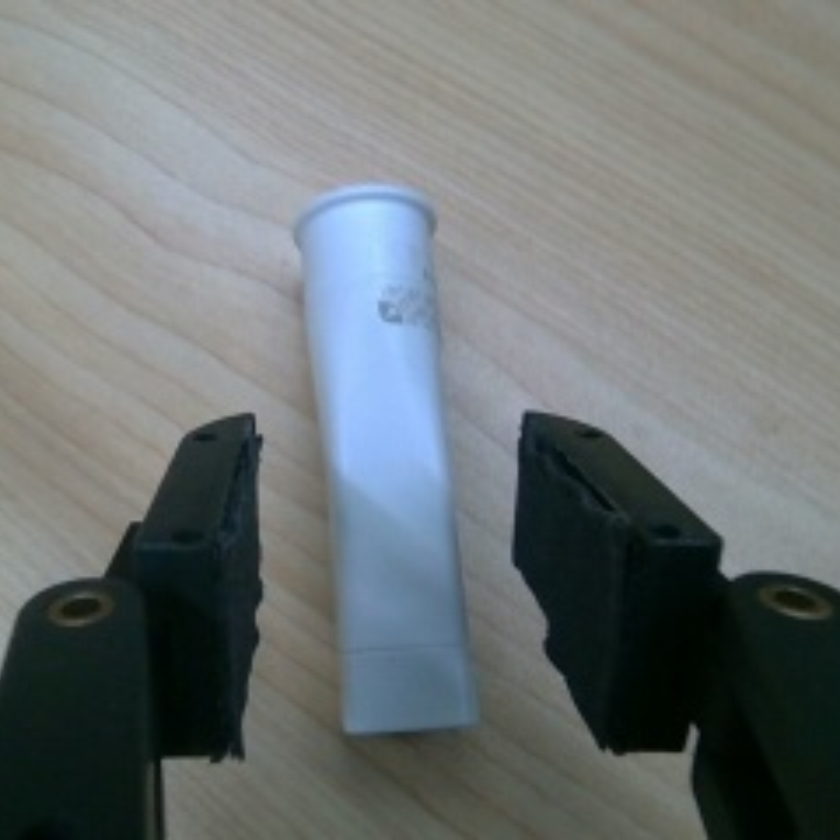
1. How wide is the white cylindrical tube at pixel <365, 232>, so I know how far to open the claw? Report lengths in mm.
About 19mm.
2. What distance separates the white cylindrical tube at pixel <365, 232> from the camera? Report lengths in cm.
About 12.9cm.
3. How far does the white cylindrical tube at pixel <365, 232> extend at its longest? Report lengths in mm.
About 87mm.
